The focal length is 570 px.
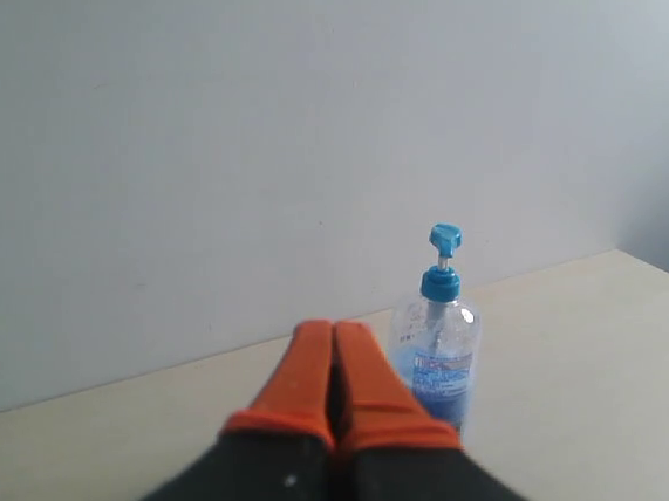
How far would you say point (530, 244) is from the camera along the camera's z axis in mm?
985

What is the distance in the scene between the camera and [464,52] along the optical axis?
2.455ft

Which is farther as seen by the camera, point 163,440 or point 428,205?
point 428,205

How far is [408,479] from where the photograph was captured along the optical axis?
69mm

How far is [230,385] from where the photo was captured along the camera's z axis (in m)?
0.710

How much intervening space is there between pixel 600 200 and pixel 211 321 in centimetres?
71.2

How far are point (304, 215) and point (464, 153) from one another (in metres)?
0.261

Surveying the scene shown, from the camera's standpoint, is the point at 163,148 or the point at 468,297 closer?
the point at 163,148

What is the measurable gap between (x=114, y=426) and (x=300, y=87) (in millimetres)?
429

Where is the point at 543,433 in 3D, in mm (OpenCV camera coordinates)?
(231, 202, 661)

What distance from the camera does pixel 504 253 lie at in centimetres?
96.3

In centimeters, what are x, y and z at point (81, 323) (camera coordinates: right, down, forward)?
(-28.3, 8.1, 65.6)

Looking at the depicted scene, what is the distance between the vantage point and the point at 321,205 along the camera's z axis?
2.448ft

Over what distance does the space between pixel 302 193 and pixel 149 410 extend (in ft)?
1.011

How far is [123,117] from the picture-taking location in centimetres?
58.3

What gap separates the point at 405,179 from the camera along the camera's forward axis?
0.796 metres

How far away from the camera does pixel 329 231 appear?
77.0 cm

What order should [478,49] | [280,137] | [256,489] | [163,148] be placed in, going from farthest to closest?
1. [478,49]
2. [280,137]
3. [163,148]
4. [256,489]

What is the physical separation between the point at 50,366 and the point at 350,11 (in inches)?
20.72

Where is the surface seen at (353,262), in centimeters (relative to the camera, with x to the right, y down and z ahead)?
(2.6, 1.7, 81.4)

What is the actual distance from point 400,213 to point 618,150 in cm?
44.6

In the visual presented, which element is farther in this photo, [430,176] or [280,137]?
[430,176]

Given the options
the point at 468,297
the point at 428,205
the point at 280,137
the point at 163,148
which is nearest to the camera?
the point at 163,148
